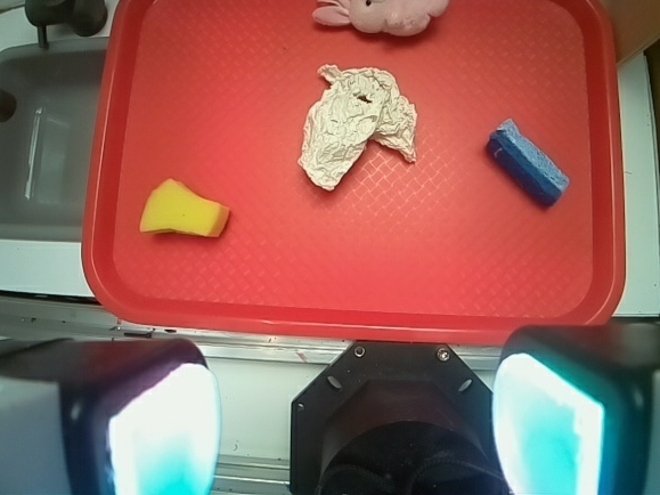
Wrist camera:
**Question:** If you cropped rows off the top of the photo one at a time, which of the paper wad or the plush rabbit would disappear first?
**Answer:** the plush rabbit

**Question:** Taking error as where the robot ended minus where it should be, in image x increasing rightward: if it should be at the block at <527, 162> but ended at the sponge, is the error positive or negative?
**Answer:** negative

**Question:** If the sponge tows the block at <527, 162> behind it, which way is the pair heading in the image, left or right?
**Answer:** left

